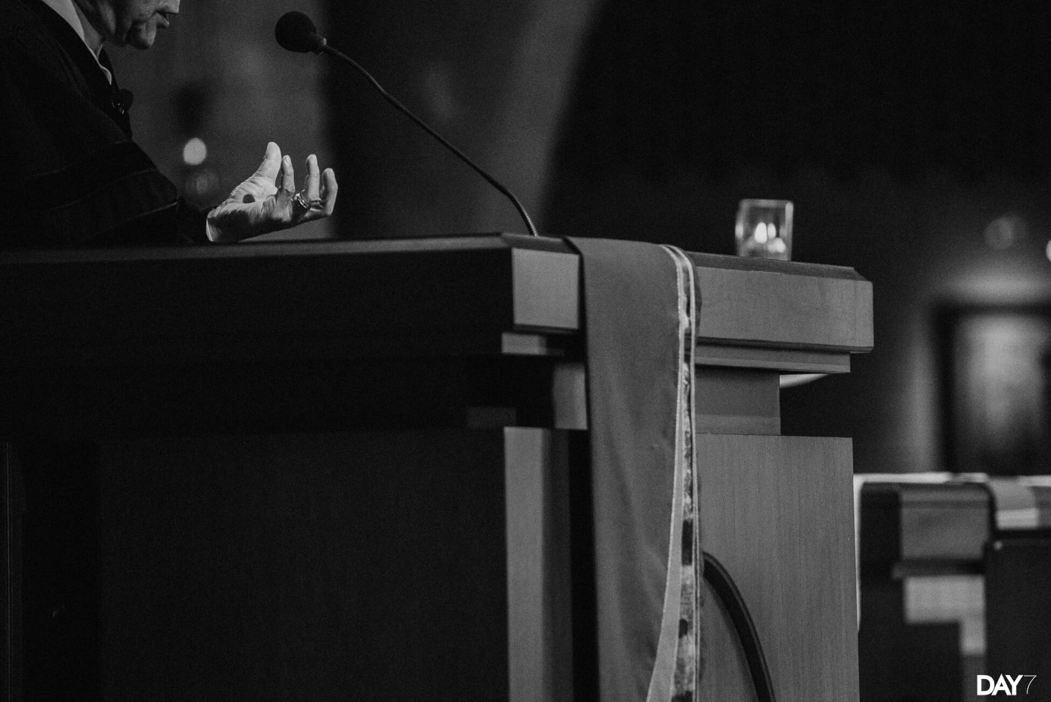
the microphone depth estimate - 231 cm
